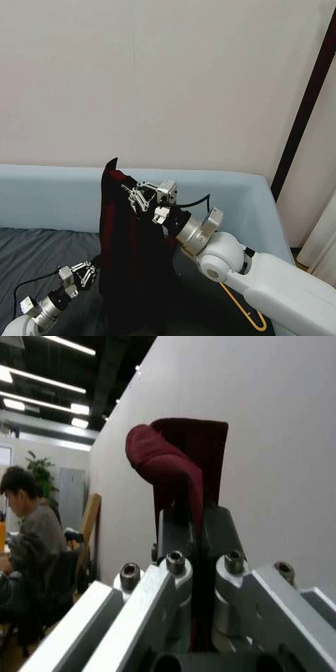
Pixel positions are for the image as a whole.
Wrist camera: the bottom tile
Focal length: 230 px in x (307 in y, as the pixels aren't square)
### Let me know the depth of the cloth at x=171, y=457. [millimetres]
124 mm.

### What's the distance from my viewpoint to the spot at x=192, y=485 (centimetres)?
11.6 cm.

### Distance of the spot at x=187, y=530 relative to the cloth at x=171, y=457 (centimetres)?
3.2 cm.

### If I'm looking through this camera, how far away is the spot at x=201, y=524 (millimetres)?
114 mm.

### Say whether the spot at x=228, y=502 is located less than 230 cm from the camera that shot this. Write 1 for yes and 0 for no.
1

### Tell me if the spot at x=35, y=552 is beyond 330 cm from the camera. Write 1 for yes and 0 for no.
0

